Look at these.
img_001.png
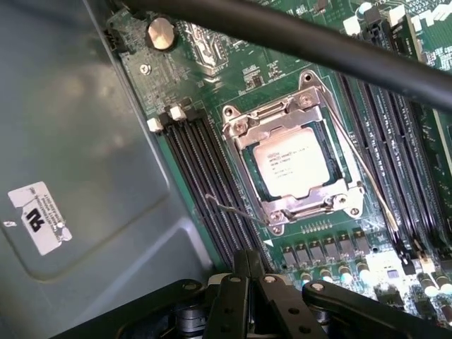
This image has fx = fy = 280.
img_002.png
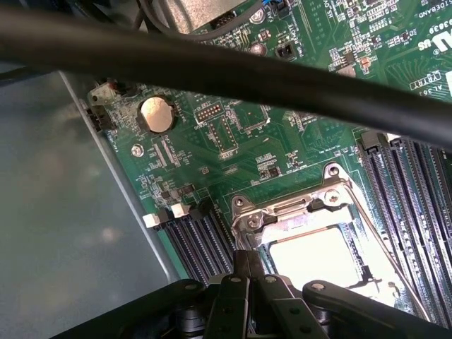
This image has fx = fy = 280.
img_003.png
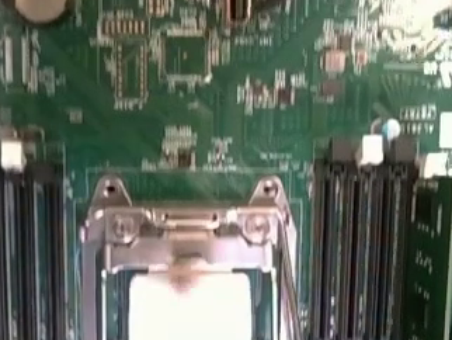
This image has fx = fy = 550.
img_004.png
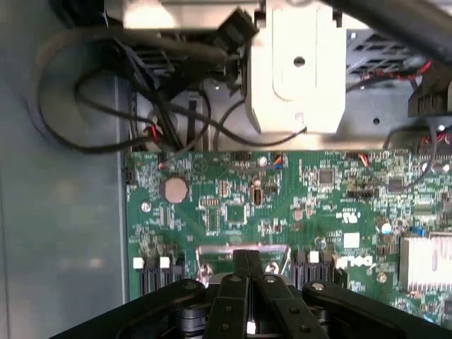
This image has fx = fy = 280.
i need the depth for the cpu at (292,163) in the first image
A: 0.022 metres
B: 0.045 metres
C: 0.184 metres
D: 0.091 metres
C
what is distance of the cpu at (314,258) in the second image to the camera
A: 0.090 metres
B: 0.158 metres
B
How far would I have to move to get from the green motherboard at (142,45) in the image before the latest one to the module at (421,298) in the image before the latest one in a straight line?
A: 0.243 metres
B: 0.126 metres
B
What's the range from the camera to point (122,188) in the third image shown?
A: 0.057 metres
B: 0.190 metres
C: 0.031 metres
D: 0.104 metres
B
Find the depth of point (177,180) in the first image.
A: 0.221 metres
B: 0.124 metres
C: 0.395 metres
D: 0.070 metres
A
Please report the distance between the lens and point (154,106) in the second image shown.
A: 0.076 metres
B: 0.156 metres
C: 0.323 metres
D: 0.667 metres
B
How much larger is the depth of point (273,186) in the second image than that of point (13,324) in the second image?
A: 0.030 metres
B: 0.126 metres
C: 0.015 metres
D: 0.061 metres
D
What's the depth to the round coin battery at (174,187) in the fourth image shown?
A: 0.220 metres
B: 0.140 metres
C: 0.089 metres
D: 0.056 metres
A
